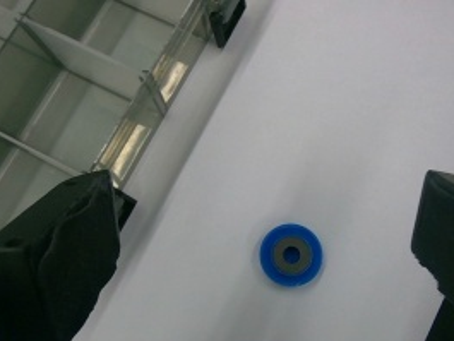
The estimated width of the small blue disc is 2.8 cm.
